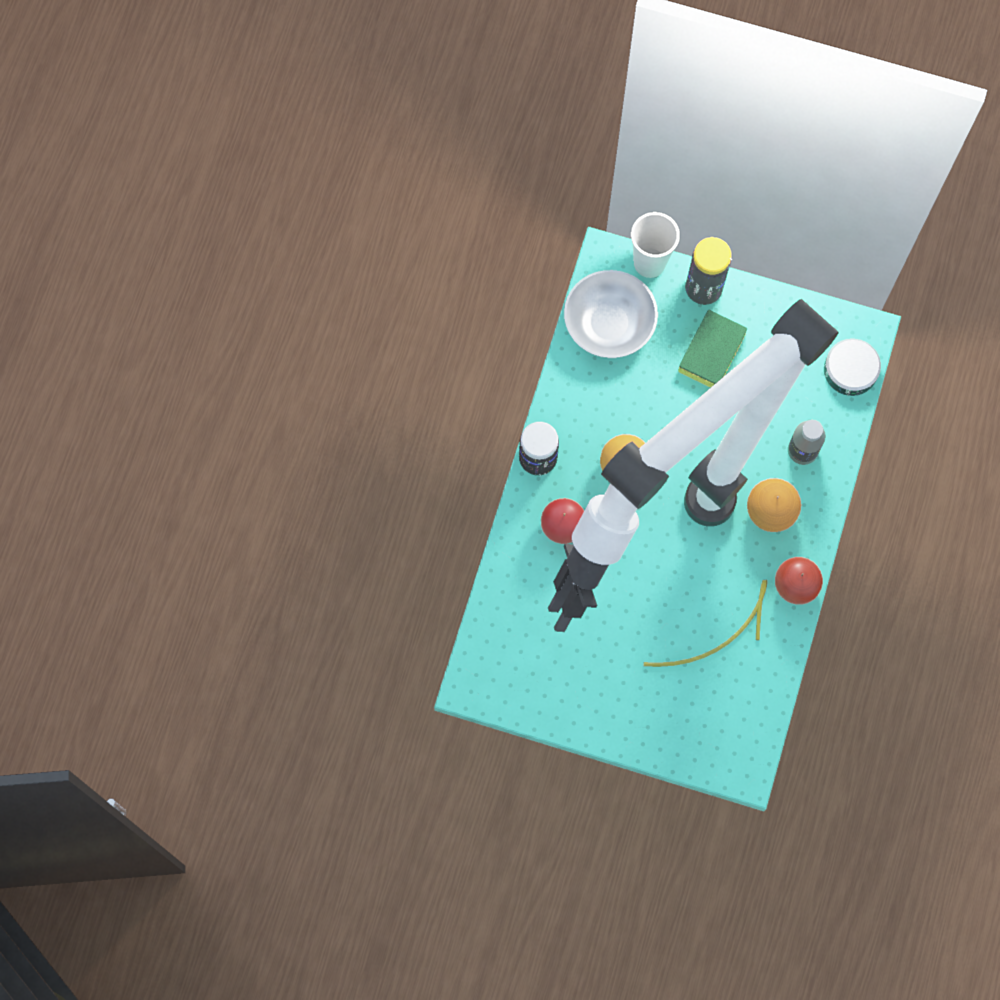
Estimate the distance that separates the jar at (538,448) and the cup at (653,243). [feet]
=> 1.4 ft
Length of the straight line joining the spot at pixel (560,299) and the spot at pixel (607,356)? [feet]
=> 2.8 ft
How far would I have to move to get from the spot at pixel (599,579) to the spot at pixel (806,429) in a straight line? [feet]
=> 1.7 ft
